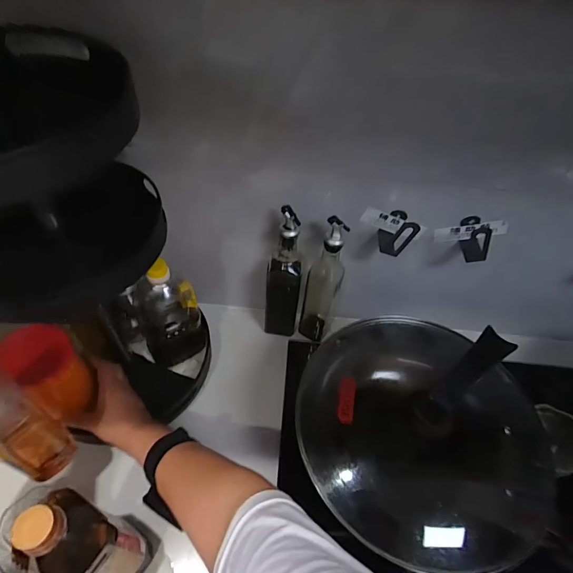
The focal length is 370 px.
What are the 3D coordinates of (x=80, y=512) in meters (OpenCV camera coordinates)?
(-0.202, 0.221, 0.364)

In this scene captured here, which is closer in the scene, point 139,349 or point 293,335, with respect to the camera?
point 139,349

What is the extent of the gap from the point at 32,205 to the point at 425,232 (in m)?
0.549

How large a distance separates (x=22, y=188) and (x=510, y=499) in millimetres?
662

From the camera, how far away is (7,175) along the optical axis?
0.268 metres

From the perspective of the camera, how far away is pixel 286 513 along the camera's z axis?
31.4 cm

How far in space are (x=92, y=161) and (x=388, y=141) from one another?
0.405 meters

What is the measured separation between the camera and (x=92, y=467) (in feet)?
1.944

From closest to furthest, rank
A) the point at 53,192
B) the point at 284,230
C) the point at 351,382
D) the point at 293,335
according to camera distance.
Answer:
the point at 53,192 < the point at 351,382 < the point at 284,230 < the point at 293,335

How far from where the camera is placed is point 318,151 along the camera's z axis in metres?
0.666

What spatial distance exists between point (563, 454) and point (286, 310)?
48.6 cm

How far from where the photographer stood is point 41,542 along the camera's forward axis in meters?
0.307

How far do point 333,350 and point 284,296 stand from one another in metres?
0.137

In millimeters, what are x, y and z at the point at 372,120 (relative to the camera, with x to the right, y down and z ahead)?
(136, -264, 590)

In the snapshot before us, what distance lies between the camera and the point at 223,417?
658mm

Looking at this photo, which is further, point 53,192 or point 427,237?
point 427,237

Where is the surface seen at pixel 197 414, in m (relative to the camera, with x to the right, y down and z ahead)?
(-0.160, 0.231, 0.667)

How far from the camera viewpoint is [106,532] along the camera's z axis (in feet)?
1.184

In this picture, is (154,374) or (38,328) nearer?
(38,328)

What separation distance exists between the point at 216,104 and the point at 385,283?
0.615 metres

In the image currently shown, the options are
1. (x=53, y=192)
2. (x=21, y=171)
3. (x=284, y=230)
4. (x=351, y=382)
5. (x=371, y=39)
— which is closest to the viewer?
(x=21, y=171)

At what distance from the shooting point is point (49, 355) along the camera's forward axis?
1.555 ft

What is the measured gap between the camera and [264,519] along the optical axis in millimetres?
309
